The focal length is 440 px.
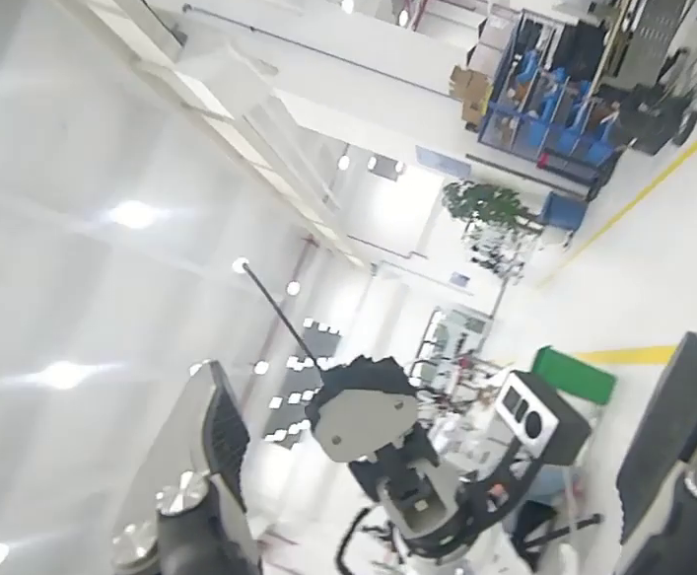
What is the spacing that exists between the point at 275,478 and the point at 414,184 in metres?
6.168

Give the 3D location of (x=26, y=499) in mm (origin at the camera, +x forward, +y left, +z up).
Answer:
(5800, 3669, -2542)

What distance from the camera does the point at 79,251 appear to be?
5.972 m

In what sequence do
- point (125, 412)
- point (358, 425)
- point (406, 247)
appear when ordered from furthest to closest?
1. point (406, 247)
2. point (125, 412)
3. point (358, 425)

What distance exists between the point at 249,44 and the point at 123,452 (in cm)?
569.6

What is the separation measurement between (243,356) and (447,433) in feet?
21.870

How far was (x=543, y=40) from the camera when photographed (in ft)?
15.000

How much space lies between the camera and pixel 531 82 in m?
4.623

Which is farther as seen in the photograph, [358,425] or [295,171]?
[295,171]

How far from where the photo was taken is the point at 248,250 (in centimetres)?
835.2

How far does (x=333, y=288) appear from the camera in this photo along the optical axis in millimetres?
9127

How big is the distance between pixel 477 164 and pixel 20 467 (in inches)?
248.43

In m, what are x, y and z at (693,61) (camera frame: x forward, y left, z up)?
(3.074, -2.632, 1.724)

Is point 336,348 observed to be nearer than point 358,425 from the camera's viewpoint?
No

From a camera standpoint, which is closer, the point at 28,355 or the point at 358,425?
the point at 358,425

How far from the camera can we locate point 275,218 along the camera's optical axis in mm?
8804

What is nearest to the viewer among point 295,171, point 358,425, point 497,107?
point 358,425

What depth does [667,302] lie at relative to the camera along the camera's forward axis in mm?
2076

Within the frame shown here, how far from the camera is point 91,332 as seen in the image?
6.182m

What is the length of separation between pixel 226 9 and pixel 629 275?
5.654 meters

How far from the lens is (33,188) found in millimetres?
5569

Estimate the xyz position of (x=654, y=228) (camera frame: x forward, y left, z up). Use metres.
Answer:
(2.703, -2.097, 0.413)

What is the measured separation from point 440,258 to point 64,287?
562.0 centimetres
